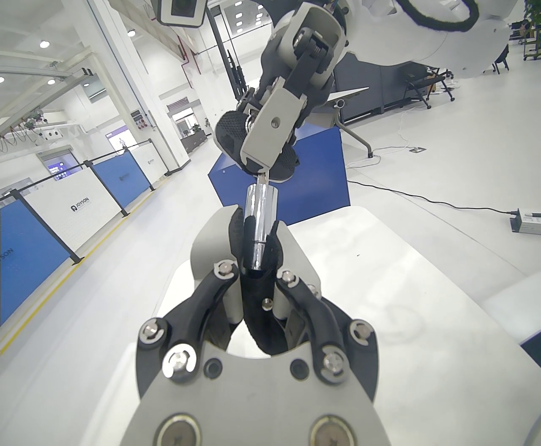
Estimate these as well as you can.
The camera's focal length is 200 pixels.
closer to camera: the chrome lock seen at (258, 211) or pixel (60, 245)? The chrome lock seen at (258, 211)
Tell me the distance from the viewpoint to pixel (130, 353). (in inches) 15 inches
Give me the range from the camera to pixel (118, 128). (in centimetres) 548 centimetres
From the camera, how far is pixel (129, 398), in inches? 12 inches
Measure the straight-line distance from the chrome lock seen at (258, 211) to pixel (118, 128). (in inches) 283 inches
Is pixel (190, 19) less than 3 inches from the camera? No
